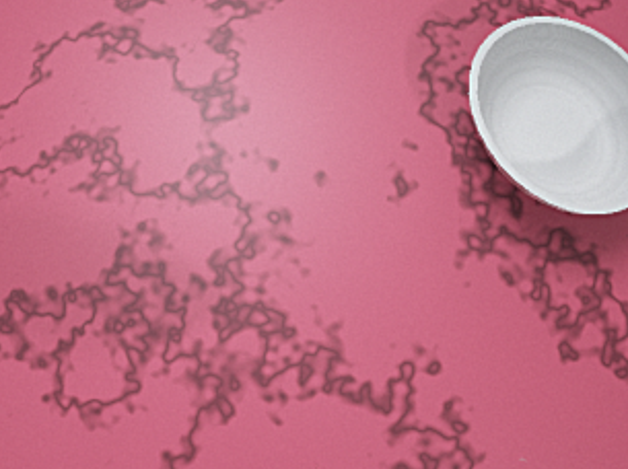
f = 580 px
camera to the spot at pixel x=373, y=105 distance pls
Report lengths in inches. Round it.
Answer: about 9 inches
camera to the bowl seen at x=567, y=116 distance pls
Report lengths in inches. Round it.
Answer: about 9 inches
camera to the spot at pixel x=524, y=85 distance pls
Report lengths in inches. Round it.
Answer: about 9 inches
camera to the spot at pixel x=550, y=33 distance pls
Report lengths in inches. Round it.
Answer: about 8 inches
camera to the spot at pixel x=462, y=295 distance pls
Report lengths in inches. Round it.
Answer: about 8 inches
